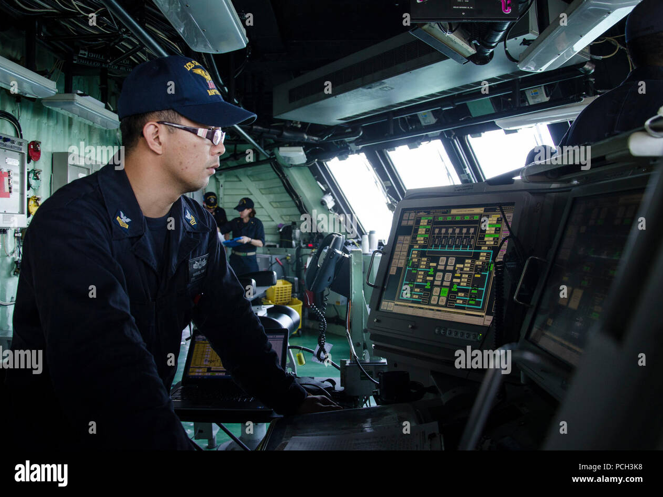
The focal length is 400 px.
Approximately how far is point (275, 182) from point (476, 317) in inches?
275

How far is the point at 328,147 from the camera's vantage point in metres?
6.42

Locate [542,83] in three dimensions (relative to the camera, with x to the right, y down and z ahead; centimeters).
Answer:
(195, -153, 369)

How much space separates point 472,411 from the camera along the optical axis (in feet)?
2.30

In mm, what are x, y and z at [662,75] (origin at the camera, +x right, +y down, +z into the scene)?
(1259, -661, 1520)

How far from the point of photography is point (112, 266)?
1.03m

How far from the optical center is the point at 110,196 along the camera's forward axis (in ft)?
3.91

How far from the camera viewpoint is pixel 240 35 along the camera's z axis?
8.02 feet

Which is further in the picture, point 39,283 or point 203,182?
point 203,182

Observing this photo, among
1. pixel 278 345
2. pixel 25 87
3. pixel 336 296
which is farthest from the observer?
pixel 336 296

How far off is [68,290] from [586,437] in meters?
1.01

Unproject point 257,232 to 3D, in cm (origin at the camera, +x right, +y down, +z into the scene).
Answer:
(-123, -27, 653)

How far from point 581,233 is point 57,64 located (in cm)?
526

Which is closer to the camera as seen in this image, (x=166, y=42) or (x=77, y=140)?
(x=166, y=42)

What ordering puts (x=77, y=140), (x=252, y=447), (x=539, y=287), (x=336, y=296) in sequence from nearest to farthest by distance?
(x=539, y=287)
(x=252, y=447)
(x=77, y=140)
(x=336, y=296)

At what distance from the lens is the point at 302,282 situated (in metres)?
7.18

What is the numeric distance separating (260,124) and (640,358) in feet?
21.2

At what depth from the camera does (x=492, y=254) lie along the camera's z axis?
148cm

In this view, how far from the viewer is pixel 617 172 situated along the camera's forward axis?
39.0 inches

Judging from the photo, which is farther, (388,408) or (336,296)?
(336,296)

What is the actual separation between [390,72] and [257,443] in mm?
3144

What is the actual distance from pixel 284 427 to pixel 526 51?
2856mm

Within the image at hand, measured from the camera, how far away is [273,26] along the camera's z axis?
426 centimetres
